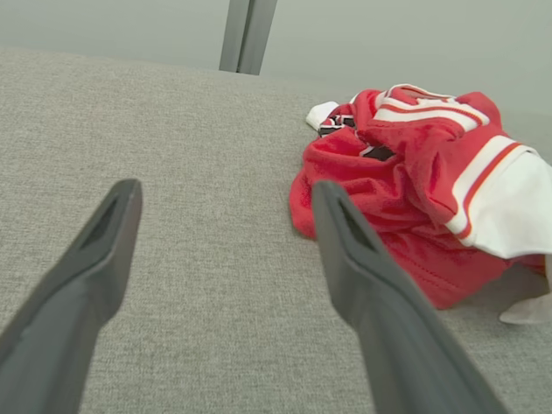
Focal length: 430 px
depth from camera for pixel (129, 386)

Approximately 17.1 centimeters

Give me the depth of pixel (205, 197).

Approximately 25.9 centimeters

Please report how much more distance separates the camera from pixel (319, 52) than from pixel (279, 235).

Approximately 50.5 centimeters

